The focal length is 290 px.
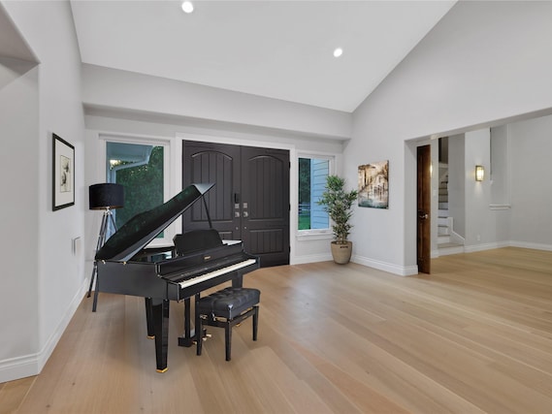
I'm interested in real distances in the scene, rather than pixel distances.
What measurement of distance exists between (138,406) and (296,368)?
3.60 ft

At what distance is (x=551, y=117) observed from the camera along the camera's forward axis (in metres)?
7.61

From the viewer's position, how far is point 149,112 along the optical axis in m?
4.22

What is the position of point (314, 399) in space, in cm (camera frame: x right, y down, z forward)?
(24, 122, 186)

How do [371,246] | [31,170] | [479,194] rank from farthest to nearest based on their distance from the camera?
[479,194], [371,246], [31,170]

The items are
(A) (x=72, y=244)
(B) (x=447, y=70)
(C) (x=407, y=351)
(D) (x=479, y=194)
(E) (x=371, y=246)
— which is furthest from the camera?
(D) (x=479, y=194)

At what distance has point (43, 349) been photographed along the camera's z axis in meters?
2.16

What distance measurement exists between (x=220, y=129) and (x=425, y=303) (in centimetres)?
405

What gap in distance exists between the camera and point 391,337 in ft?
9.10

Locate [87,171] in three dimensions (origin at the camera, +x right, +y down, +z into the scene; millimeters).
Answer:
(-2715, -517, 4056)

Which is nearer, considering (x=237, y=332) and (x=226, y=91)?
(x=237, y=332)

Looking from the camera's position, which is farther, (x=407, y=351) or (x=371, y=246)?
(x=371, y=246)

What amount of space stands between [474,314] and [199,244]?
125 inches

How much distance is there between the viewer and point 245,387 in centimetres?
196

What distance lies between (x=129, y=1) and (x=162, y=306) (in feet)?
11.1

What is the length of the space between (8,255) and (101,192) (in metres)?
1.57

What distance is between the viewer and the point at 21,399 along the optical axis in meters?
1.79

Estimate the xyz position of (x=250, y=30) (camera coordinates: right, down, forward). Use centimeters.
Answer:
(-35, -237, 389)

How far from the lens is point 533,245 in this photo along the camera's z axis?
311 inches

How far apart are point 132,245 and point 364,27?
4.31 metres

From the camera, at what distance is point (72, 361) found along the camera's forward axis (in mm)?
2253

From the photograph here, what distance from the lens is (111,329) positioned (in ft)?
9.36
